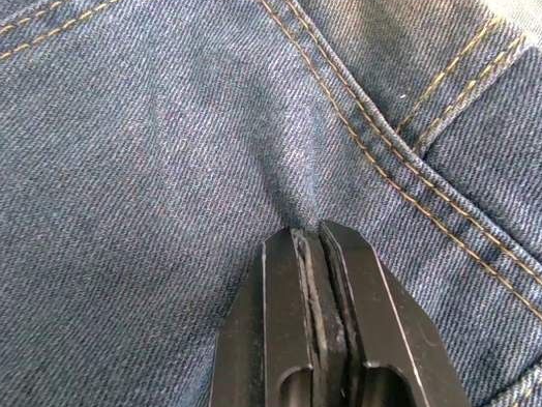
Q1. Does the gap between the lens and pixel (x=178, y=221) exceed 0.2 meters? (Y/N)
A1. N

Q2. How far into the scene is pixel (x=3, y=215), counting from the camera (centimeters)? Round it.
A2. It's about 9 centimeters away.

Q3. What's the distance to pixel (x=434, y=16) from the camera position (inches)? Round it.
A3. Roughly 4 inches.

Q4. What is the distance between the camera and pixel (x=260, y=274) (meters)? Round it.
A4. About 0.07 meters from the camera.

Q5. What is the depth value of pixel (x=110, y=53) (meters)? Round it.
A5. Estimated at 0.10 meters.

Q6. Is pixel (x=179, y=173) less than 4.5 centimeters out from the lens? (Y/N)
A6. N

